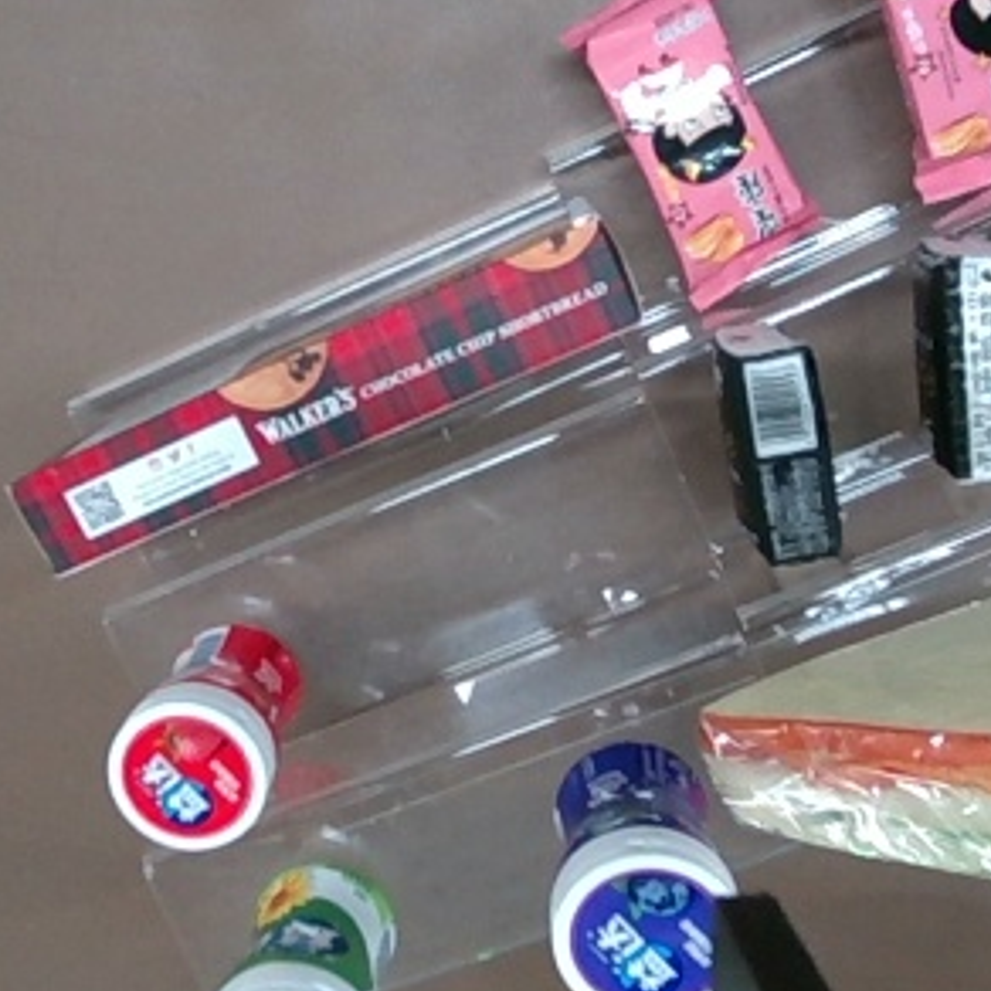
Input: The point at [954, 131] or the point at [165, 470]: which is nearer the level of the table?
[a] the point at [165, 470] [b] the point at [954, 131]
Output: b
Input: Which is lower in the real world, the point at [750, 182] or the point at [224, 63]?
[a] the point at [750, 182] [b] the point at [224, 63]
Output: b
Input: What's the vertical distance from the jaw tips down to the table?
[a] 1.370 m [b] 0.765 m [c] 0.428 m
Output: c
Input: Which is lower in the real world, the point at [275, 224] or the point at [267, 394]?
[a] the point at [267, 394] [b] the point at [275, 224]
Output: b
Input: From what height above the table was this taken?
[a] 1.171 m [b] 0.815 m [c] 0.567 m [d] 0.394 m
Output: c
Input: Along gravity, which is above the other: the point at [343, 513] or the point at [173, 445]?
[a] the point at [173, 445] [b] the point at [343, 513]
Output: a
